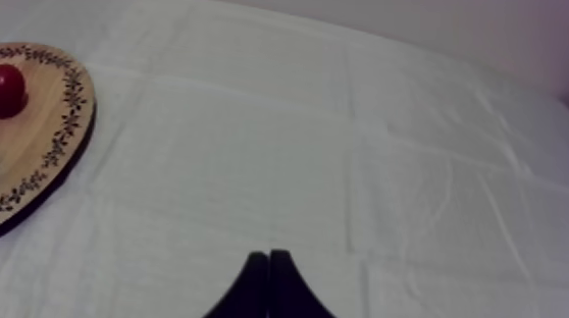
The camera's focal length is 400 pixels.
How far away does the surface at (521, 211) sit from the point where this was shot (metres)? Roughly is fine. Close to 0.41 m.
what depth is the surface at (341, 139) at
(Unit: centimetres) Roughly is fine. 42 cm from the camera.
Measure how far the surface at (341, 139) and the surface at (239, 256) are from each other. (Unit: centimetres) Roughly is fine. Roughly 18 cm in a straight line.
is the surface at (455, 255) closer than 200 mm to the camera No.
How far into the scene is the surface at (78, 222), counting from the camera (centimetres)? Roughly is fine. 27 cm from the camera.
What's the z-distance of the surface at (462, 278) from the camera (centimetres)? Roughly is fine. It's roughly 33 cm from the lens.
